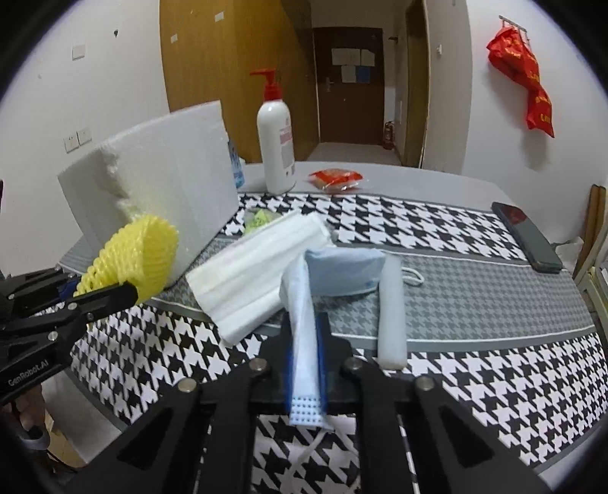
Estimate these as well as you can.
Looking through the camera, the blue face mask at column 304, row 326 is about 10.1 cm away.
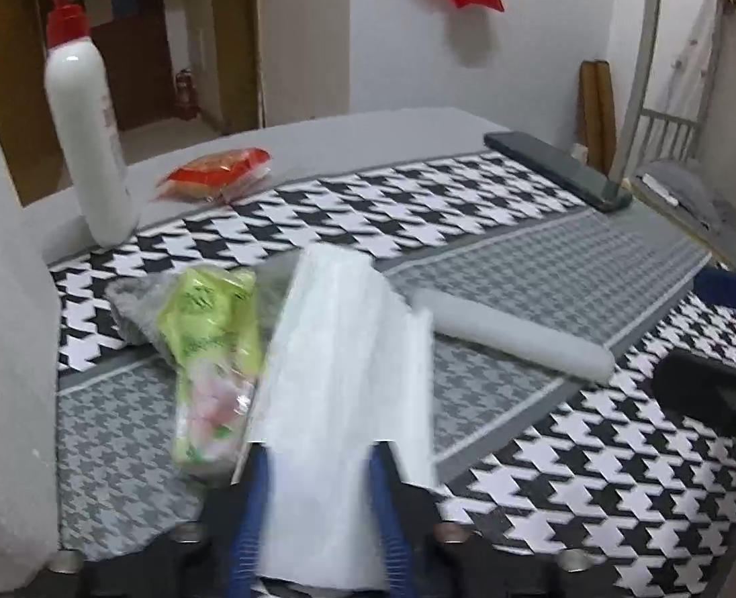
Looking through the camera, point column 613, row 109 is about 180.1 cm away.
